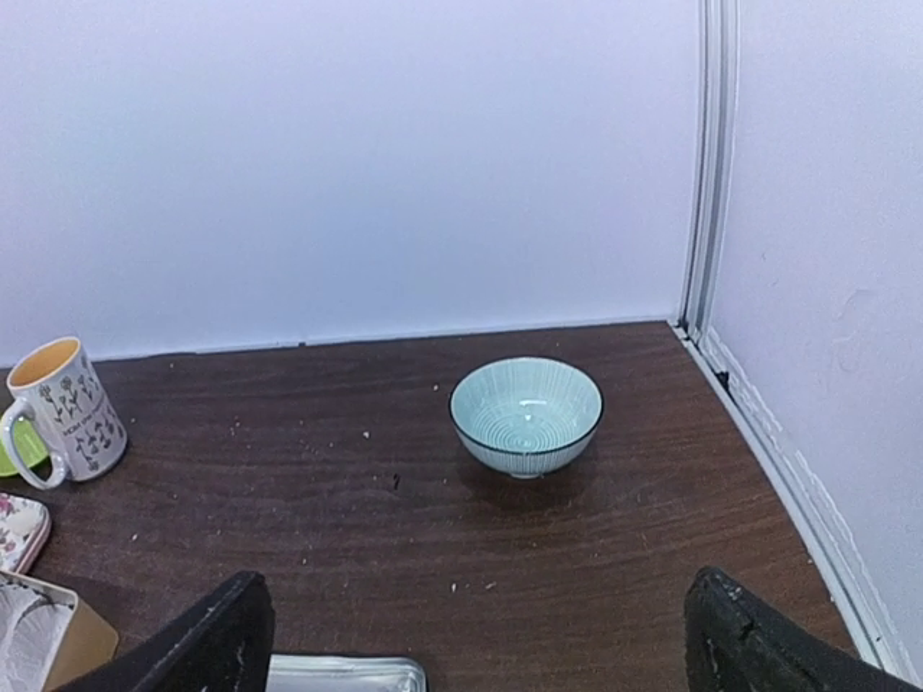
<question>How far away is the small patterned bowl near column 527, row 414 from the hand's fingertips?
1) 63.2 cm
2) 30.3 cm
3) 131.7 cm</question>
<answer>2</answer>
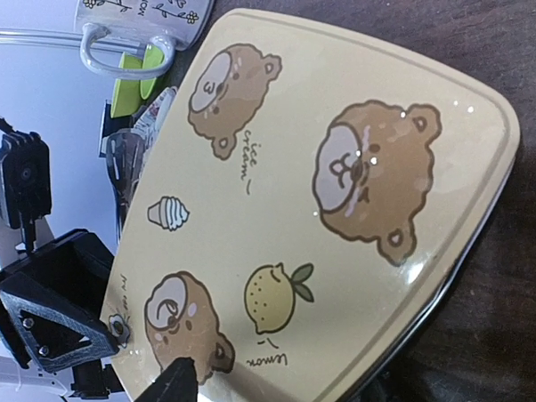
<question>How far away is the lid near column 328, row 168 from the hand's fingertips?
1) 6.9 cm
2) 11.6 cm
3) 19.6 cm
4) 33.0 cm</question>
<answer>1</answer>
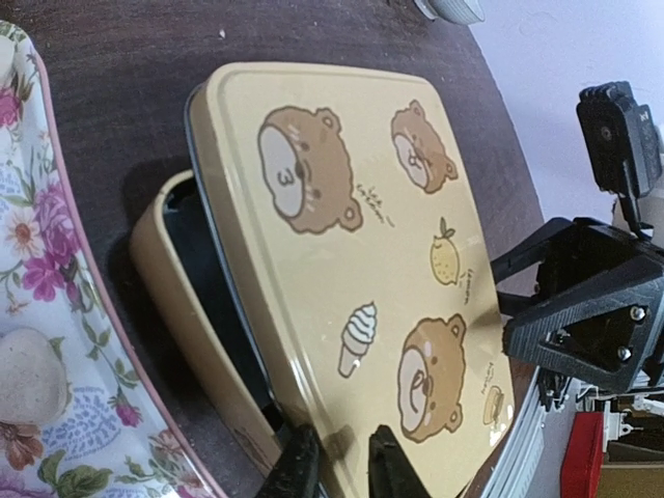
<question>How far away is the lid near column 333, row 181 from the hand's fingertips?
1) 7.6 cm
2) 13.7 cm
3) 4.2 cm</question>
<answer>1</answer>
